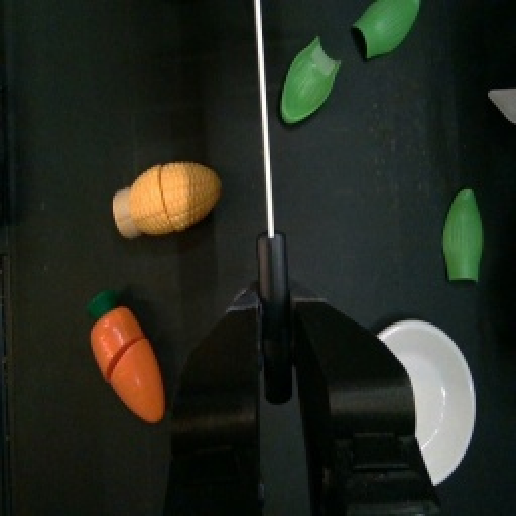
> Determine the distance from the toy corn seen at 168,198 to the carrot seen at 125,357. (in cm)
8.7 cm
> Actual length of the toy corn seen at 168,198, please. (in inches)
About 3.0 in.
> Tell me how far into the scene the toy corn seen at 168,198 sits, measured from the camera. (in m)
Roughly 0.217 m.
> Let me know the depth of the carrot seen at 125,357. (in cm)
It's 21.7 cm away.
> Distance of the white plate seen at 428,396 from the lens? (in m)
It's 0.248 m away.
